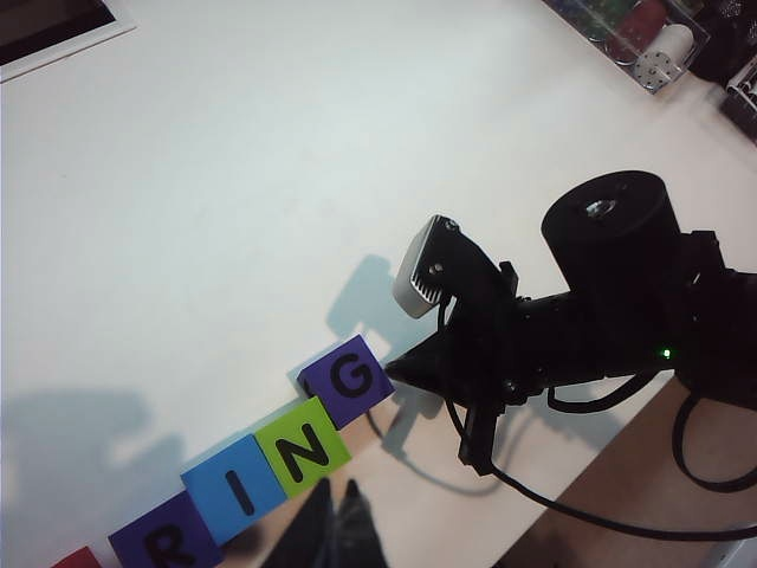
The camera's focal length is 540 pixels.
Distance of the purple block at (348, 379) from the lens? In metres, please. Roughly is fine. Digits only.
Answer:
0.39
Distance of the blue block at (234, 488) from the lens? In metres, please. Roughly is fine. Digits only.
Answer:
0.35
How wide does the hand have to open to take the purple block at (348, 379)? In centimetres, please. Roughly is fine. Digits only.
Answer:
5
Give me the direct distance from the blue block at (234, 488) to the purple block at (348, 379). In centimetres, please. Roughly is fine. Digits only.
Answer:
10
